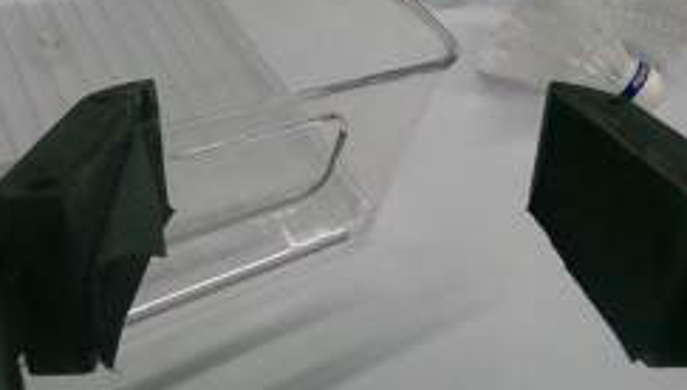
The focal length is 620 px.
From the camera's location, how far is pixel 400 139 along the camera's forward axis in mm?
175

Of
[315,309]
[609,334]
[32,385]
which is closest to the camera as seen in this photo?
[32,385]

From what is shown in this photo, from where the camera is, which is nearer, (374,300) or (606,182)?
(606,182)

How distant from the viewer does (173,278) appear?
0.600ft

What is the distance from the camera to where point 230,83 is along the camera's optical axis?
24.5 centimetres

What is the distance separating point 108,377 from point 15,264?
99 mm

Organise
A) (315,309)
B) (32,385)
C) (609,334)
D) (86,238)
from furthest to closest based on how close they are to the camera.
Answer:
(609,334), (315,309), (32,385), (86,238)

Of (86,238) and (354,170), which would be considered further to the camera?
(354,170)

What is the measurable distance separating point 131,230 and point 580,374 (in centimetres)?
16.0

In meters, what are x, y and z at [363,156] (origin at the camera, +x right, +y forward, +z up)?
(0.005, 0.172, 0.011)

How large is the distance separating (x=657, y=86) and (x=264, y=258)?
20.0 centimetres

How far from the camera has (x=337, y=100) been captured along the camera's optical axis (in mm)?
141

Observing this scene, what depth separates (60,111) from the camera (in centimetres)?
21.4

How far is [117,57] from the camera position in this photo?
0.237 metres

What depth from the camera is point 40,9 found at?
246 mm

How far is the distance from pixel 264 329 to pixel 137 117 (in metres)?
0.099

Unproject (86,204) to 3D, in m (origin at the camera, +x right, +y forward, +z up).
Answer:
(-0.033, 0.077, -0.001)

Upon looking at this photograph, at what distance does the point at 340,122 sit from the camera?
15.1cm

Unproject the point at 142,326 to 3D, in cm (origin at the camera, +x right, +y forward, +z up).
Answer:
(-5.6, 17.2, -3.7)

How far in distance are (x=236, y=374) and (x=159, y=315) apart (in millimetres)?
28

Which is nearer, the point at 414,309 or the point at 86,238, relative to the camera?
the point at 86,238

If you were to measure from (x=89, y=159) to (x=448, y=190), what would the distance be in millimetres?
172

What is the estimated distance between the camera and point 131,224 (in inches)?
3.61
